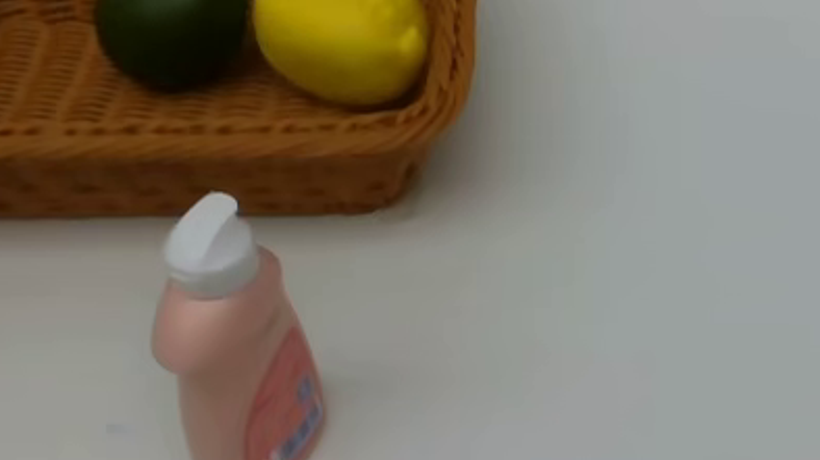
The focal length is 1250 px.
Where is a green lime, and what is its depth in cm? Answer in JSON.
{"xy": [173, 11], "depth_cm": 59.0}
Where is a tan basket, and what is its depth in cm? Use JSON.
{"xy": [38, 136], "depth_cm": 50.0}
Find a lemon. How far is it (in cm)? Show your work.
Pixel: (340, 21)
Edge pixels: (257, 30), (427, 30)
Apparent size = 427 − 257 = 170 px
True size ≈ 7.8 cm
Distance = focal length × true size / apparent size = 1250 × 7.8 / 170 = 57.4 cm
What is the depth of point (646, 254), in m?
0.535
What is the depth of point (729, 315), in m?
0.509
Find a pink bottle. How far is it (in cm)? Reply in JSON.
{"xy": [227, 334], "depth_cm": 40.5}
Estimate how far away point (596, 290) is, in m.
0.522
